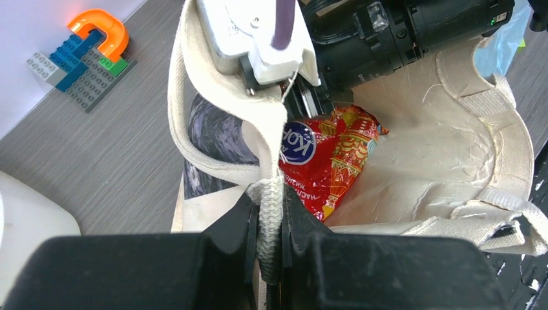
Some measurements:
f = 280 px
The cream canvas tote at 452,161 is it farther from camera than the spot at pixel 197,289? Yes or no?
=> yes
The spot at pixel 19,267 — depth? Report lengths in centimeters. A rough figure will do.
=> 32 centimeters
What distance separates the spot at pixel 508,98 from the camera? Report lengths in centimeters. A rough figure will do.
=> 24 centimeters
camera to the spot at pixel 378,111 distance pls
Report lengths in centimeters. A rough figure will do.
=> 33 centimeters
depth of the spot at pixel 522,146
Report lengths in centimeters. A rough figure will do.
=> 26 centimeters
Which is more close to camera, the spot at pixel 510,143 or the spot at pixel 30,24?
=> the spot at pixel 510,143
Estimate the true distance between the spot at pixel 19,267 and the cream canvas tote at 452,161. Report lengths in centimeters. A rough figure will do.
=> 49 centimeters
